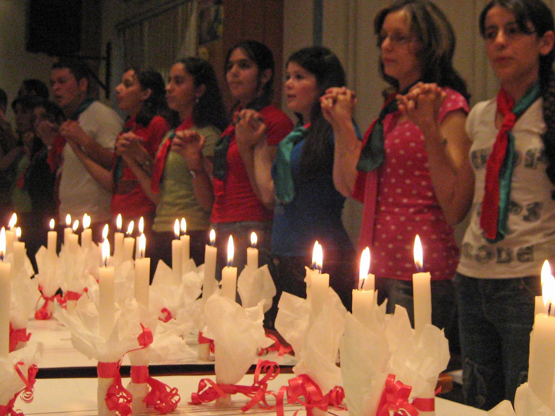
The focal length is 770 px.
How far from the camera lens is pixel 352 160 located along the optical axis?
7.27 feet

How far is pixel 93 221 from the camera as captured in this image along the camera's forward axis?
3.58m

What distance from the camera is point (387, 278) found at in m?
2.02

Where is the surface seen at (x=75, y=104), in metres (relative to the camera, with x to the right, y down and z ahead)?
(-1.12, -0.57, 4.28)

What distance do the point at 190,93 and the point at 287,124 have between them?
64 centimetres

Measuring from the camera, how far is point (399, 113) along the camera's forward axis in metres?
2.13

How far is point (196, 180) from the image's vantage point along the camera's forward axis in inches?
121

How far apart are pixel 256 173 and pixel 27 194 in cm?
214

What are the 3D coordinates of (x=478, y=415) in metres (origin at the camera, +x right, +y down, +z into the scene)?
(0.30, 0.31, 1.17)

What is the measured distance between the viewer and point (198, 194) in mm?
3096

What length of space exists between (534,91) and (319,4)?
104 inches

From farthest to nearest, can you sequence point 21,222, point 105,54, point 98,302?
1. point 105,54
2. point 21,222
3. point 98,302

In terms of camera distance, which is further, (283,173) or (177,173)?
(177,173)

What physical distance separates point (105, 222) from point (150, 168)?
0.34m

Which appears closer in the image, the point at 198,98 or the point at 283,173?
the point at 283,173

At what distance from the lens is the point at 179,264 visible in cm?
168

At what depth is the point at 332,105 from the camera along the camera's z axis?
2264mm

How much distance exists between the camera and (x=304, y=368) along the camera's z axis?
1004mm

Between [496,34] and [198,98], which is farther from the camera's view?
[198,98]

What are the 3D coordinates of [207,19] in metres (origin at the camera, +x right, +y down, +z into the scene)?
(-0.41, -1.11, 4.56)

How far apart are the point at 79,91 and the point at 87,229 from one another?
2.21 meters

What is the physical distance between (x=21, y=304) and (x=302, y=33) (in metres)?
3.34

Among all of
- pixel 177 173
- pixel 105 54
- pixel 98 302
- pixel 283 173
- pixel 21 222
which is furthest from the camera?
pixel 105 54
